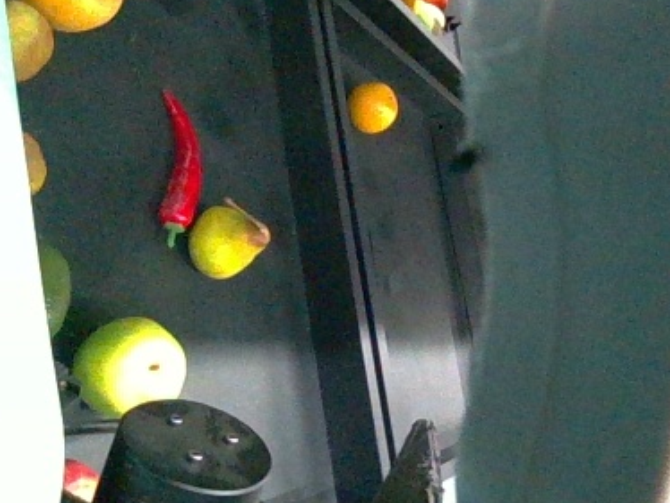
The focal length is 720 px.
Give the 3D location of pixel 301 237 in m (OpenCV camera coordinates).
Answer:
(-0.039, -0.017, 0.879)

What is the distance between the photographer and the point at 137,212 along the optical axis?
654 mm

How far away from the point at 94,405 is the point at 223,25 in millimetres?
494

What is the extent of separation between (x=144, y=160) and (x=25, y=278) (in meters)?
0.473

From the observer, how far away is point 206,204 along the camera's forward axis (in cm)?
74.2

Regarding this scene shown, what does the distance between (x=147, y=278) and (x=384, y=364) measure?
1.080 feet

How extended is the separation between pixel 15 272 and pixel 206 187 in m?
0.537

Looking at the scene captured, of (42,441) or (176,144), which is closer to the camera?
(42,441)

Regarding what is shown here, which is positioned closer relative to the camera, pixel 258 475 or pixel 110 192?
pixel 258 475

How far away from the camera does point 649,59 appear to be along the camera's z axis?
1.82 inches

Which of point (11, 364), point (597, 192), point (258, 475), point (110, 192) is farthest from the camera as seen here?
point (110, 192)

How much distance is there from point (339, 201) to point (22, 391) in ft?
2.169

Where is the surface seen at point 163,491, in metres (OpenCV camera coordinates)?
(-0.063, 0.088, 0.262)

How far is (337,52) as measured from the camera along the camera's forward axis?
0.960 meters

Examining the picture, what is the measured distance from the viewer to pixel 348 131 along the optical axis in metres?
0.934

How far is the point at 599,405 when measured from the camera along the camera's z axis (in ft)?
0.172

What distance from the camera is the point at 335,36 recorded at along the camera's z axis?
3.486ft

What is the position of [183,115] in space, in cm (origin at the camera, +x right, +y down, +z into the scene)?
(-14.9, -13.4, 73.0)

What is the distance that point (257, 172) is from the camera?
83.7cm

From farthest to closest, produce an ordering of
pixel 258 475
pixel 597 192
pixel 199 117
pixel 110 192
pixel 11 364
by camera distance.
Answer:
pixel 199 117, pixel 110 192, pixel 258 475, pixel 11 364, pixel 597 192

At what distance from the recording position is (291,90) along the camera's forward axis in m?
0.916

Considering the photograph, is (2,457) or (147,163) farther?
(147,163)

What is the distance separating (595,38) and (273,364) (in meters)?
0.745
